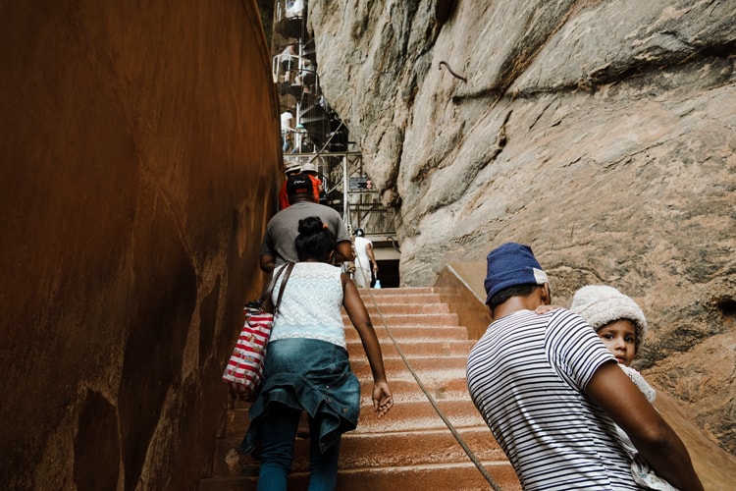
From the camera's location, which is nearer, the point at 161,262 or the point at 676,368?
the point at 161,262

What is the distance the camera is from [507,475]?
2469 millimetres

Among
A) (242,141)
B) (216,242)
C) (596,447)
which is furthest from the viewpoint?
(242,141)

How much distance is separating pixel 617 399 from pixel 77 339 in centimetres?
128

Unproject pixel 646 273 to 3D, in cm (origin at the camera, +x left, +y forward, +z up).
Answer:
(-208, 323, -21)

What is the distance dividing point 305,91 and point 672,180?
72.6 ft

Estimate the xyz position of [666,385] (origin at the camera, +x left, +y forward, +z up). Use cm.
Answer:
(-193, 281, -91)

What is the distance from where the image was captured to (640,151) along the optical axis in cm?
373

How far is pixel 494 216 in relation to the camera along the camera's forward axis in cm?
614

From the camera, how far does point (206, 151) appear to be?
2158 mm

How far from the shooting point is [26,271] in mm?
861

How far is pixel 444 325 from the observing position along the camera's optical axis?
456 cm

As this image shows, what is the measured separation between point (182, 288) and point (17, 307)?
1003 mm

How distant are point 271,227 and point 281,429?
5.57 ft

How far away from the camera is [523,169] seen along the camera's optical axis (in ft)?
18.8

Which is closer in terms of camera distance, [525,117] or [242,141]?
[242,141]

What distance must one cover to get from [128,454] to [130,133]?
38.6 inches

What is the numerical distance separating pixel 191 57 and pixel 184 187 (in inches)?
23.2

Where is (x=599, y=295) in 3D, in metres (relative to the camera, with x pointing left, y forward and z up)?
(-0.87, 1.64, -0.19)

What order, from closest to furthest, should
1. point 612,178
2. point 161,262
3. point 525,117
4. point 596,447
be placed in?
point 596,447 → point 161,262 → point 612,178 → point 525,117

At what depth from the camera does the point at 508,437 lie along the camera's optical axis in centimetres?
126

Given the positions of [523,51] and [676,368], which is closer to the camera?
[676,368]

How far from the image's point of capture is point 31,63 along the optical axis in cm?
86
